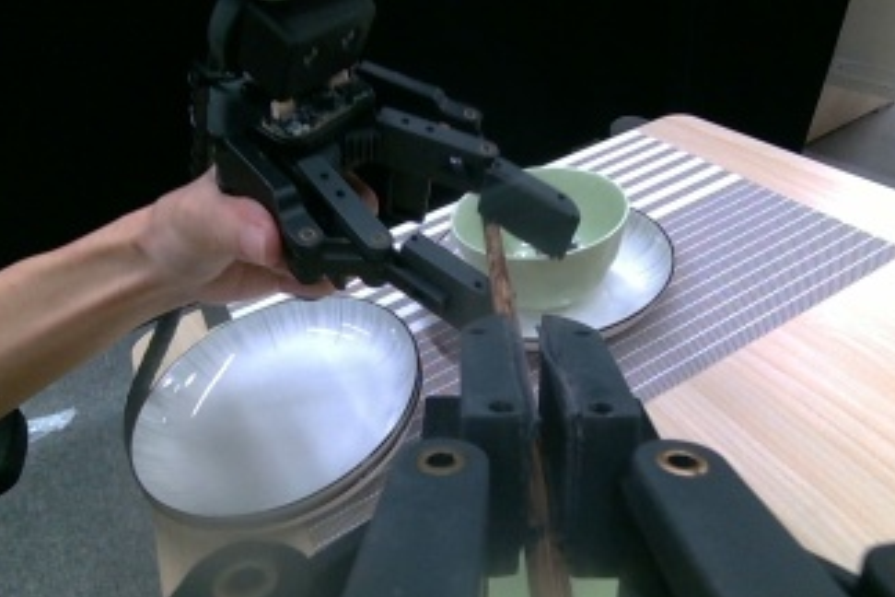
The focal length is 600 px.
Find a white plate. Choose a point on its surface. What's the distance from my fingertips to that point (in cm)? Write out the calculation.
Where the fingertips would meet: pixel (518, 361), depth ≈ 11.2 cm
White plate: pixel (280, 404), depth ≈ 39.4 cm
Forward = object depth − fingertip depth = 39.4 − 11.2 = 28.2 cm
Right of the fingertips ≈ -13.4 cm
Down from the fingertips ≈ 4.5 cm
Straight-line distance = √(forward² + right² + down²) = √(28.2² + (-13.4)² + 4.5²) = 31.5 cm
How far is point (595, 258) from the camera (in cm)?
38.5
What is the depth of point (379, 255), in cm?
19.5
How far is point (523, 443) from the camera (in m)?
0.079
